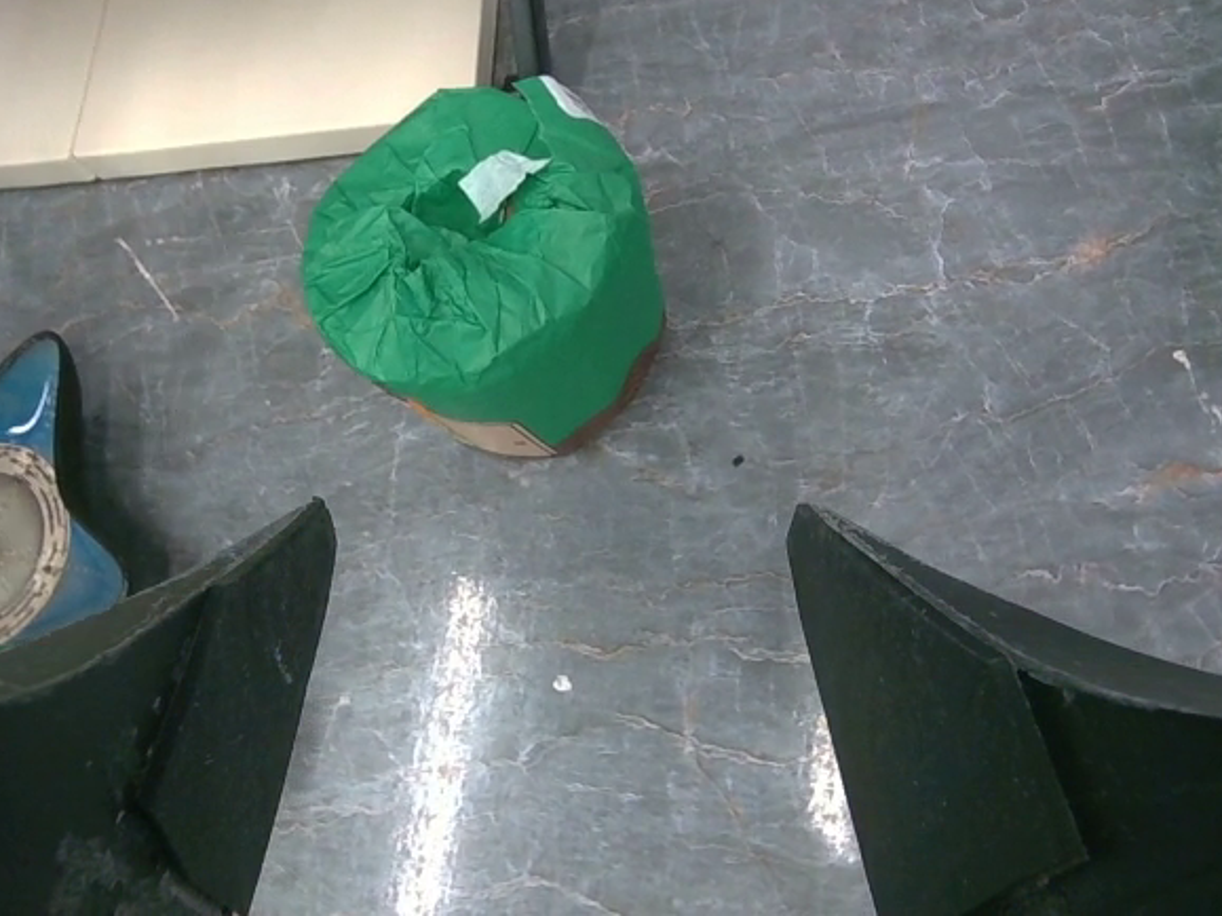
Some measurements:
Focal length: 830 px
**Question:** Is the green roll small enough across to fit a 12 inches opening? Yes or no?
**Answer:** Yes

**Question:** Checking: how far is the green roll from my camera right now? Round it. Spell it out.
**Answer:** Ten inches

